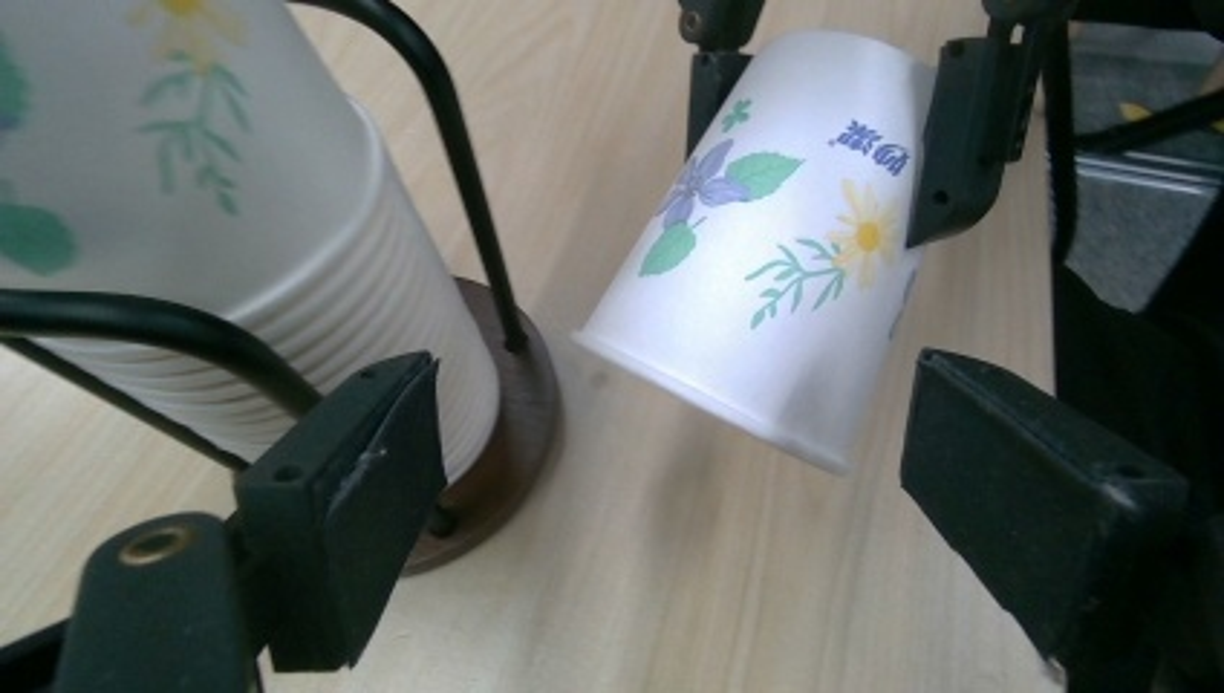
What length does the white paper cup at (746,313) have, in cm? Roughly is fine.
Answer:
8 cm
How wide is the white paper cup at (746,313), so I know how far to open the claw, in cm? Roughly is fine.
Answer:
5 cm
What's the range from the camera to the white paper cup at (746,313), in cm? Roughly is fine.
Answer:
12 cm
